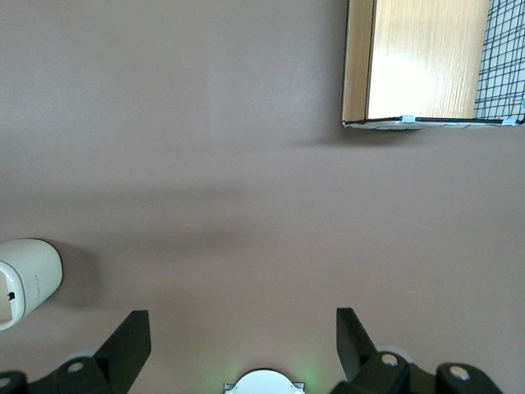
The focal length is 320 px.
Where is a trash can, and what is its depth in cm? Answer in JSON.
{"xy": [29, 279], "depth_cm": 55.4}
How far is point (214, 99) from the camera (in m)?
0.597
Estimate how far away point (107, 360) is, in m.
0.104
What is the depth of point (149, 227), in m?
0.644
